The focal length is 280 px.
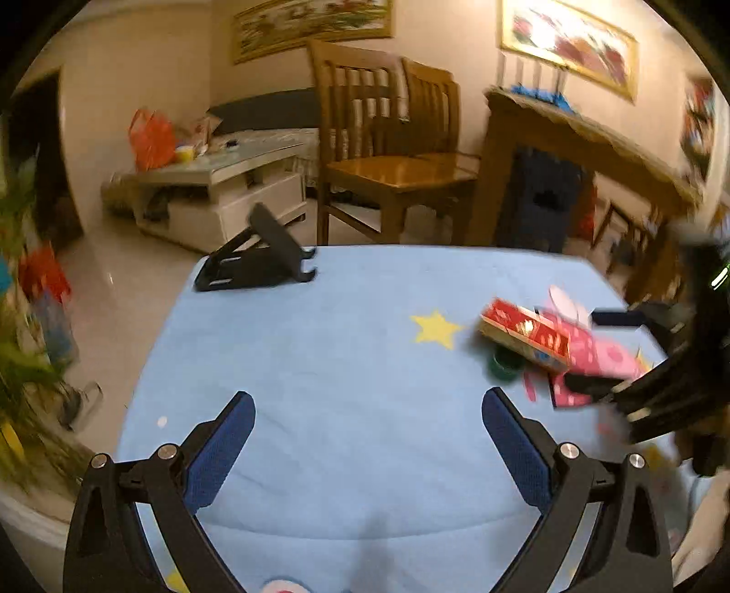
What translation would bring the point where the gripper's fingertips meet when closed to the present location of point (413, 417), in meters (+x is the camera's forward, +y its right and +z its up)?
(0.061, 0.034, -0.040)

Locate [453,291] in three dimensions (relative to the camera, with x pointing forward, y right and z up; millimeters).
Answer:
(300, 96, 25)

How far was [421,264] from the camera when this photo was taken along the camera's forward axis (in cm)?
33.6

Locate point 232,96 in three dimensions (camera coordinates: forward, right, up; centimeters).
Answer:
(212.9, -149.4, 241.0)

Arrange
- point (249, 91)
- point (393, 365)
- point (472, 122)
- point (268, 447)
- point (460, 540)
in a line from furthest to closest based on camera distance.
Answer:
point (249, 91) > point (472, 122) > point (393, 365) > point (268, 447) > point (460, 540)

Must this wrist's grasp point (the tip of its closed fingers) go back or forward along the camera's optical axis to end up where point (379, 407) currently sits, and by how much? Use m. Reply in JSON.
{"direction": "forward", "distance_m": 0.067}

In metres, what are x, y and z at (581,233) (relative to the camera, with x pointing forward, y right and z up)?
(1.637, 1.666, 0.625)

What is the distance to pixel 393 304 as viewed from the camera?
0.282 m

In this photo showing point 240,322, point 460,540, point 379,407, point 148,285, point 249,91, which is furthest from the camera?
point 249,91

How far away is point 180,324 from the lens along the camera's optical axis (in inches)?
9.66

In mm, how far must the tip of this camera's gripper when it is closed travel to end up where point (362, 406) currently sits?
74

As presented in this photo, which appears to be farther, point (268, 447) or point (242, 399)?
point (268, 447)

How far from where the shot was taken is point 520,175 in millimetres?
1162

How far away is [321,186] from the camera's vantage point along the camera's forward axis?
948 mm

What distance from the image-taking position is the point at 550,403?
196 millimetres

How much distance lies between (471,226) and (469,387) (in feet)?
2.507

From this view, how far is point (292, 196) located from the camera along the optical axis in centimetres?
134.1

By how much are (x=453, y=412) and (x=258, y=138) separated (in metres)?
2.168

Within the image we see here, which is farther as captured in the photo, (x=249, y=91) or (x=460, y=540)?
(x=249, y=91)

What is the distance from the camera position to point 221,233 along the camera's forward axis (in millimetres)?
1033

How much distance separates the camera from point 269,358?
8.81 inches

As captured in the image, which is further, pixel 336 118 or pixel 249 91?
pixel 249 91

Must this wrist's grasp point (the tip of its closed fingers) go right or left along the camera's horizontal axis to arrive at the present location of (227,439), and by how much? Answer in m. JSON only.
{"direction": "left", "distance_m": 0.047}

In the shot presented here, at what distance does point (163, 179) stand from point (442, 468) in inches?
60.51

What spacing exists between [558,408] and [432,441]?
0.397 feet

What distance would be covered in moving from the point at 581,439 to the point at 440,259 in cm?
26.6

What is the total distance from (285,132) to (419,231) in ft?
4.545
